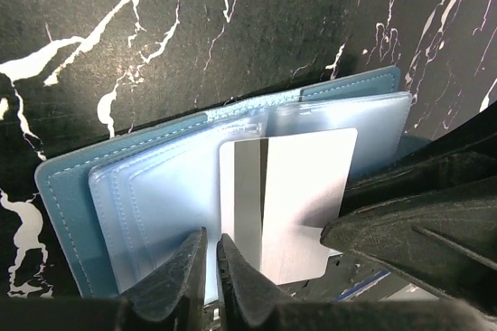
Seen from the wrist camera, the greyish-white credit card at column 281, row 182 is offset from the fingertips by 3 centimetres right.
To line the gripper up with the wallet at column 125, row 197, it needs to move 3 centimetres left.
